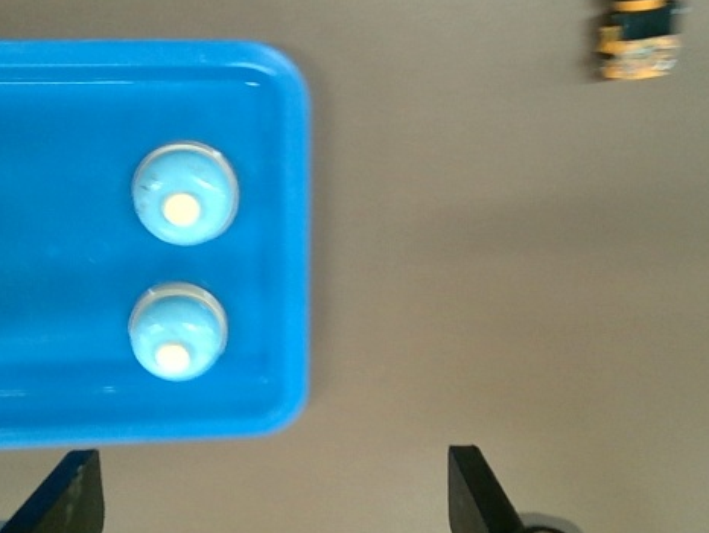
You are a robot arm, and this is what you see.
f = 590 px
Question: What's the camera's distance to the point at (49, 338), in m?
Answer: 0.396 m.

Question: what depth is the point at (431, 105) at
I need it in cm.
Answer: 37.9 cm.

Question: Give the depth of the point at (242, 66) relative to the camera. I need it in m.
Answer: 0.325 m.

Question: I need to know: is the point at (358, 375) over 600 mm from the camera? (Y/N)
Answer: N.

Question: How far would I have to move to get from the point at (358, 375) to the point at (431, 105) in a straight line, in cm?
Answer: 20.2 cm.

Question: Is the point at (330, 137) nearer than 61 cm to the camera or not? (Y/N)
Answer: Y.

